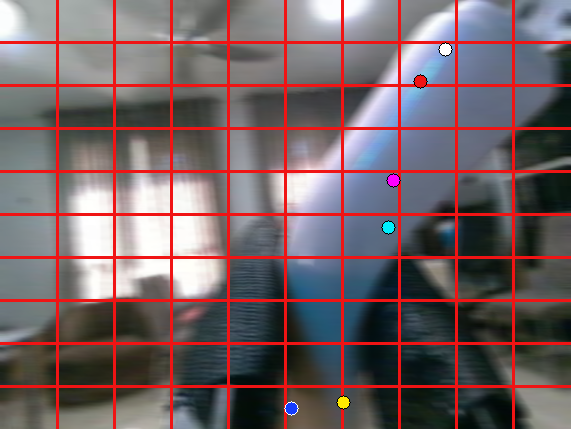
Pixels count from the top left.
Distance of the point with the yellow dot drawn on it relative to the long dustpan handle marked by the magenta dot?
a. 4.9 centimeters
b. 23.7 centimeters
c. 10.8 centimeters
a

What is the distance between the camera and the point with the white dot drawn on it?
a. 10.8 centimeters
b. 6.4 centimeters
b

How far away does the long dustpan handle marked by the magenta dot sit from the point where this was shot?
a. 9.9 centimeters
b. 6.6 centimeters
b

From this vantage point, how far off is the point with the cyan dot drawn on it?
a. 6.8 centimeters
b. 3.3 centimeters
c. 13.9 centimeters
a

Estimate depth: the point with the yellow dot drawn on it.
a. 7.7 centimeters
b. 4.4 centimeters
a

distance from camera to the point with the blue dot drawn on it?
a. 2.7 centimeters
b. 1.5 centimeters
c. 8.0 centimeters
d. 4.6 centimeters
c

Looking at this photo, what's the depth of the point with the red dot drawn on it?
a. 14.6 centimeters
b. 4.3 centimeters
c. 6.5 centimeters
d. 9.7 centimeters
c

